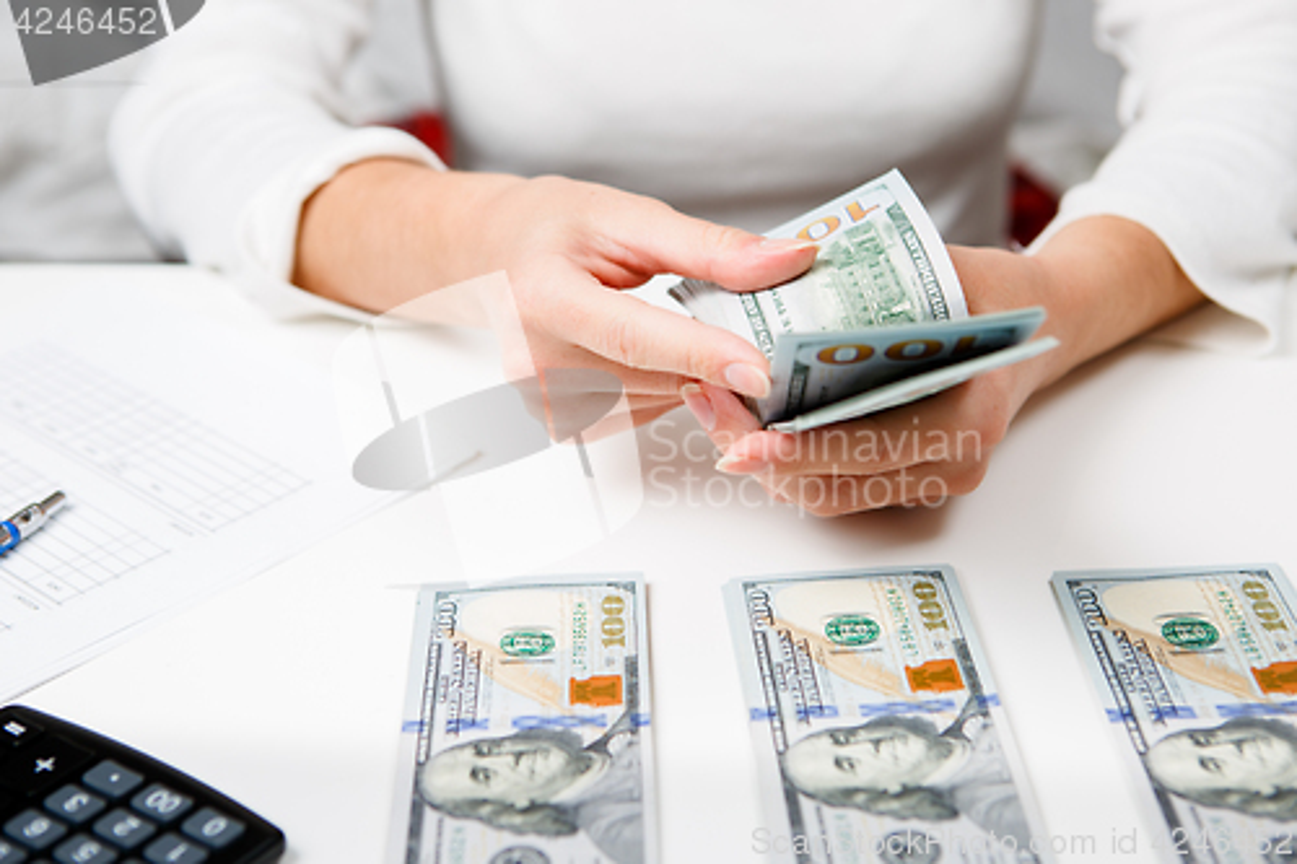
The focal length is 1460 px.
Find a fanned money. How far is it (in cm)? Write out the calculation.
Pixel: (857, 307)
Edge pixels: (696, 317), (1041, 310)
Size in the image = sqrt((1041 - 696)^2 + (317 - 310)^2) = 345 px
True size: about 11.3 cm
Distance from the camera = focal length * true size / size in the image = 1460 * 11.3 / 345 = 47.8 cm
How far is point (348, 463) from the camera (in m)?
0.545
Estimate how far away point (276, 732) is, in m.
0.437
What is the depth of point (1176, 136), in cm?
62.5
